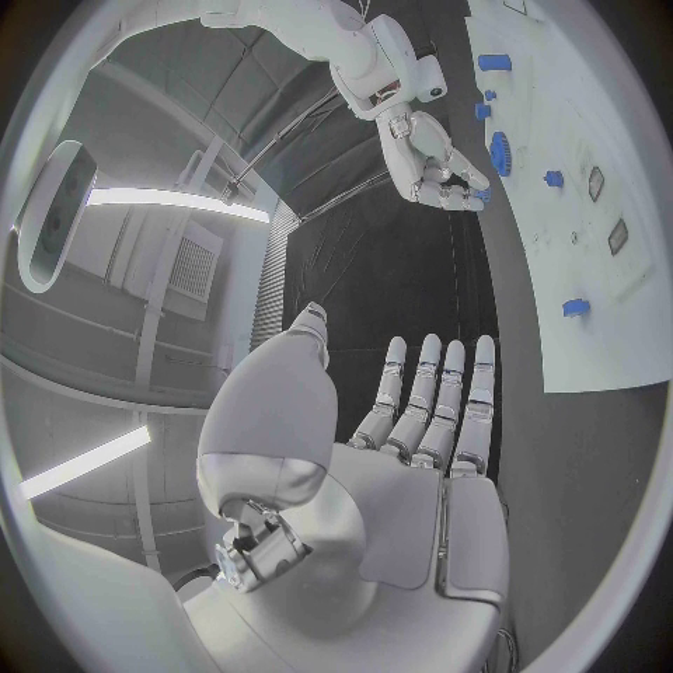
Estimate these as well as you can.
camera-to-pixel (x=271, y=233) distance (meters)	1.80
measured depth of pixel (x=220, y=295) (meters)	2.11
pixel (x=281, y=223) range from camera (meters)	1.69
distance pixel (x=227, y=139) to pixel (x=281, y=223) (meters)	0.84
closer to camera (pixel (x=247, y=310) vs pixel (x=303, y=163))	pixel (x=303, y=163)
